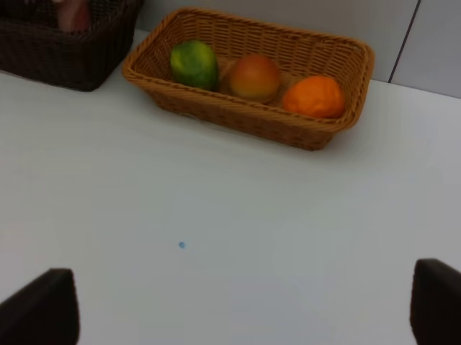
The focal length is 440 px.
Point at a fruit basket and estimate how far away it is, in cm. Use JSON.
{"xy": [303, 53], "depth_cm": 59.0}
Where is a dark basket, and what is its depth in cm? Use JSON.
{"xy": [37, 52], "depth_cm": 53.8}
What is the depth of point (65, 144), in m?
0.518
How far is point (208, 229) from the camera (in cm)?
45.0
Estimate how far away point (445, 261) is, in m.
0.441
